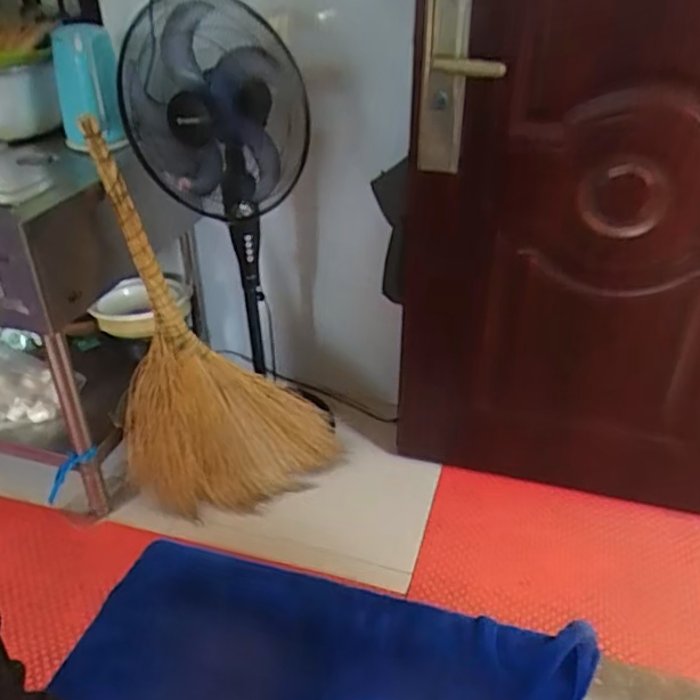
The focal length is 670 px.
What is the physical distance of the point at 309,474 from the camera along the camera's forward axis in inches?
67.00

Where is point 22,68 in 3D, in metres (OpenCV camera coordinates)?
(-0.671, -0.575, 1.378)

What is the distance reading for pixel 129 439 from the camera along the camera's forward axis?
1587mm

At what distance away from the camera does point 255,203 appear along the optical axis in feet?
4.373

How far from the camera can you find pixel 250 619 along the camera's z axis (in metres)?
0.533

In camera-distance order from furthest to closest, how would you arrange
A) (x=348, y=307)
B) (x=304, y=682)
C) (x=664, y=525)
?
1. (x=348, y=307)
2. (x=664, y=525)
3. (x=304, y=682)

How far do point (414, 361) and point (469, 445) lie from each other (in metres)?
0.262

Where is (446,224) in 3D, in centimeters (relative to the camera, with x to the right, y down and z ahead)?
(20.2, -26.5, 141.4)

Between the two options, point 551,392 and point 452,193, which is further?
point 551,392

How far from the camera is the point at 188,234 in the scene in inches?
66.52

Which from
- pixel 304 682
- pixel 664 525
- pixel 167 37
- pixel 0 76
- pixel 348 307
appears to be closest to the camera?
pixel 304 682

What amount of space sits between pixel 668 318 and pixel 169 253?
120.1 centimetres

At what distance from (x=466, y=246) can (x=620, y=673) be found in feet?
3.485

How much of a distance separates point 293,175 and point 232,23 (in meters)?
0.390

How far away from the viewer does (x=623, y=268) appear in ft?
4.408

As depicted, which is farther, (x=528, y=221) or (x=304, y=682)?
(x=528, y=221)

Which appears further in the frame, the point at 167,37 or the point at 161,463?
the point at 161,463

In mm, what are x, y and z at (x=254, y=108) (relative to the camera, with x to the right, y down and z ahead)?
(-163, -413, 1153)

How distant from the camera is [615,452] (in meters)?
1.587

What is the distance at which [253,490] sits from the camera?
1.646 meters

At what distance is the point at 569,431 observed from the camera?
1605 millimetres

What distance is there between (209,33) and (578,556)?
130.3cm

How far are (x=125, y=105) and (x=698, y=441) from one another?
1.434 metres
